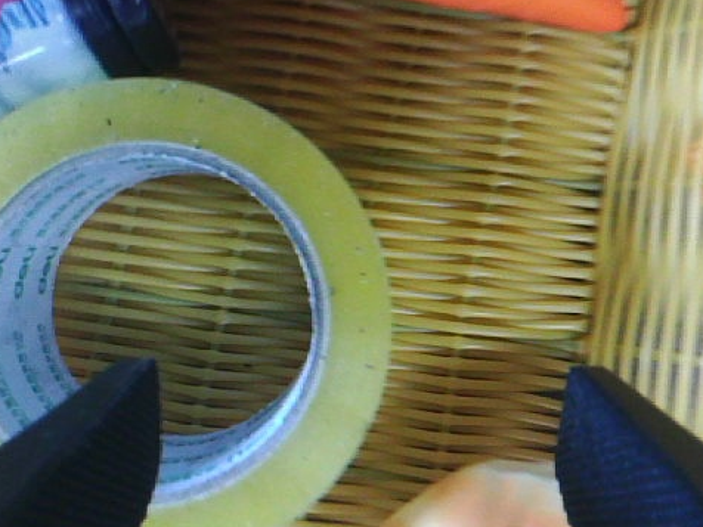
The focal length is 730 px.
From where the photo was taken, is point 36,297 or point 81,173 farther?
point 36,297

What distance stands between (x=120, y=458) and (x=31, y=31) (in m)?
0.12

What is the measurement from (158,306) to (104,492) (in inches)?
5.19

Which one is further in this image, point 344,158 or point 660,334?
point 344,158

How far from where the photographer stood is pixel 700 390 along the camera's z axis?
7.17 inches

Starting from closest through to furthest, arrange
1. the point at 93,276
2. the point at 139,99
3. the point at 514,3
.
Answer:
1. the point at 139,99
2. the point at 514,3
3. the point at 93,276

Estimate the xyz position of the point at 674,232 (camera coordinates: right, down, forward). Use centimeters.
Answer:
(8.7, -0.8, 19.6)

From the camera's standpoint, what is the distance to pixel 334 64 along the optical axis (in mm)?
216

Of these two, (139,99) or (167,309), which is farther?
(167,309)

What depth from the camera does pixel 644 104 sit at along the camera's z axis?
211 mm

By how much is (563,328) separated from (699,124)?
0.07 meters

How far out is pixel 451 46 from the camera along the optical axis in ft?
0.71

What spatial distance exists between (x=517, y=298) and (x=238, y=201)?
0.290 ft

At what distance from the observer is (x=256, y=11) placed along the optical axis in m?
0.21

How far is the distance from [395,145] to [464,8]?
0.144ft

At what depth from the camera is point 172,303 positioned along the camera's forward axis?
217 millimetres

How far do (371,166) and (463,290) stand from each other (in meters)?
0.05

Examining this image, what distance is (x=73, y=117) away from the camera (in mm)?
164

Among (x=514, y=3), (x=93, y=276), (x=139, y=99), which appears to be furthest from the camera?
(x=93, y=276)

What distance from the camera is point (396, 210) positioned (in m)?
0.22

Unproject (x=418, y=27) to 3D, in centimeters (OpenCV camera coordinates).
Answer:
(2.0, -7.1, 21.6)

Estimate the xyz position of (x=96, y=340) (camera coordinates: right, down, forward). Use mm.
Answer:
(-75, 22, 216)

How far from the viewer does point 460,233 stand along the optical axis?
216 millimetres
